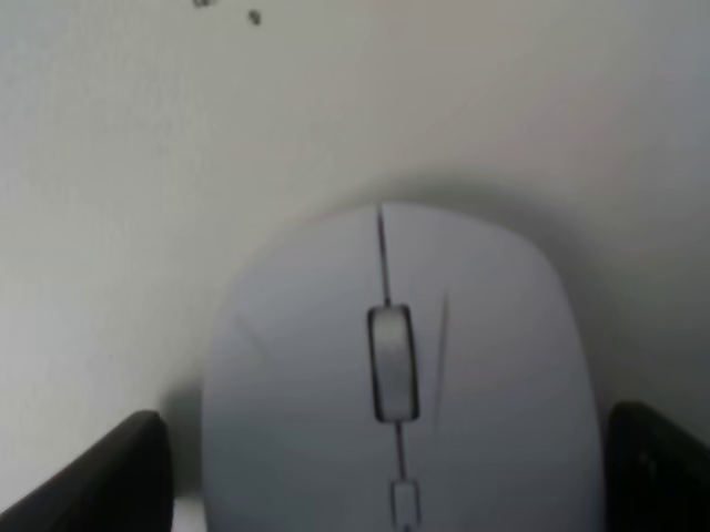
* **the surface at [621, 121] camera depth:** 114 millimeters
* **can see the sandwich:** nope
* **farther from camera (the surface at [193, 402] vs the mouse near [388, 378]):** the surface at [193, 402]
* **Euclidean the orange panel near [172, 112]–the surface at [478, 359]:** not in frame
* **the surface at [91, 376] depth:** 122 millimeters
